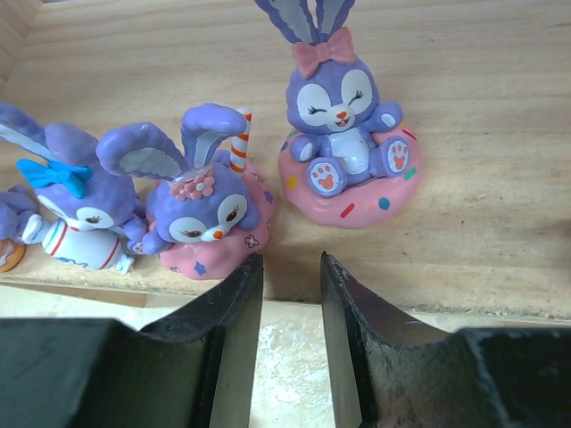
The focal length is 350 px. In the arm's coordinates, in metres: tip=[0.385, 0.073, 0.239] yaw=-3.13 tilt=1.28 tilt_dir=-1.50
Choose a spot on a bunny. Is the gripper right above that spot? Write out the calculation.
Bunny: at (335, 107)
Where the gripper would land: (292, 266)
Error right in the image ≈ 0.025 m
Error up in the image ≈ 0.048 m
Image right, in the arm's axes = (cos(yaw), sin(yaw)) = (cos(-3.13), sin(-3.13)) = (-1.000, -0.012)
Image up, in the arm's axes = (-sin(yaw), cos(yaw)) = (0.012, -1.000)
Move = error right × image right + error up × image up = 0.025 × (-1.000, -0.012) + 0.048 × (0.012, -1.000) = (-0.024, -0.048) m
Goal = tip + move = (0.385, 0.073) + (-0.024, -0.048) = (0.361, 0.025) m
Length of the move = √((-0.024)² + (-0.048)²) = 0.054 m
Lined up (within 0.02 m)? 0.054 ≥ 0.02, so no
